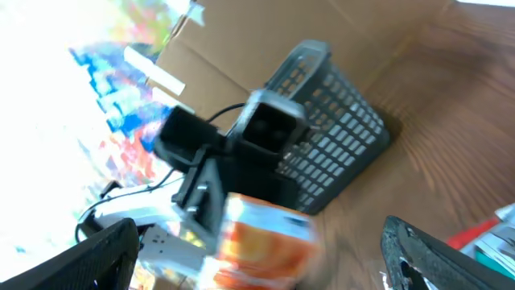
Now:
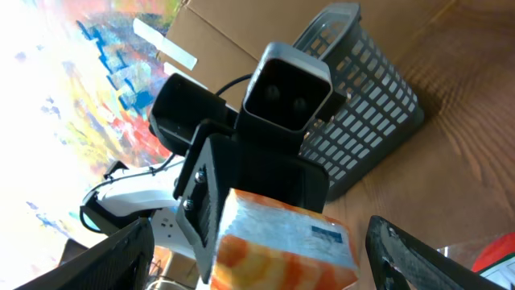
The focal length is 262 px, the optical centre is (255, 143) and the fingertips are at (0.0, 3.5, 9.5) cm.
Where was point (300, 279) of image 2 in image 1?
[280, 248]
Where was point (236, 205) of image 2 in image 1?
[240, 203]
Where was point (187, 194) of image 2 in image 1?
[191, 202]
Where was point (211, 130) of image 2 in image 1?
[210, 153]
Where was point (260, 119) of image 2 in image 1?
[251, 144]
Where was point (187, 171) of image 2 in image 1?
[192, 184]
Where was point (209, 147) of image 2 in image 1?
[213, 165]
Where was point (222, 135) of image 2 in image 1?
[221, 156]
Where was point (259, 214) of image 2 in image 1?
[254, 209]
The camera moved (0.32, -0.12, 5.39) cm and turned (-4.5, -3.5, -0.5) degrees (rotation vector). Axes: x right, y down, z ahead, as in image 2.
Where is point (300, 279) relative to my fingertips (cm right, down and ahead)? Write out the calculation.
In image 1: (280, 248)
Lens distortion: small
With the camera's turn undone = (280, 248) rotated by (4.5, 3.5, 0.5) degrees = (295, 226)
Parallax in y = 226 - 279 = -53 px
Pixels from centre = 226 - 143 = 83 px
Depth = (focal length × move down - pixels from centre × move ahead) / parallax = (262 × (-0.12) - 83 × 5.39) / (-53) = (-31.44 - 447.37) / (-53) = -478.81 / (-53) = 9.0 cm
Right of the camera = (x - centre x) × depth / focal length = (300 - 255) × 9.0 / 262 = 1.5 cm
Down from the camera = (y - centre y) × depth / focal length = (279 - 143) × 9.0 / 262 = 4.7 cm
Offset = (right, down, depth) - fingertips = (1.5, 4.7, 9.0) - (0.0, 3.5, 9.5) = (1.5, 1.2, -0.5) cm
Between the fingers? yes
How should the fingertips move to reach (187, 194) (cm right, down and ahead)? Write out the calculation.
In image 1: (191, 202)
Lens distortion: small
With the camera's turn undone = (191, 202) rotated by (4.5, 3.5, 0.5) degrees = (208, 180)
Parallax in x = 208 - 187 = 21 px
Pixels from centre = 208 - 255 = -47 px
Depth = (focal length × move right - pixels from centre × move ahead) / parallax = (262 × 0.32 - (-47) × 5.39) / 21 = (83.84 - (-253.33)) / 21 = 337.17 / 21 = 16.1 cm
Right of the camera = (x - centre x) × depth / focal length = (187 - 255) × 16.1 / 262 = -4.2 cm
Down from the camera = (y - centre y) × depth / focal length = (194 - 143) × 16.1 / 262 = 3.1 cm
Offset = (right, down, depth) - fingertips = (-4.2, 3.1, 16.1) - (0.0, 3.5, 9.5) = (-4.2, -0.4, 6.6) cm
Between the fingers? no
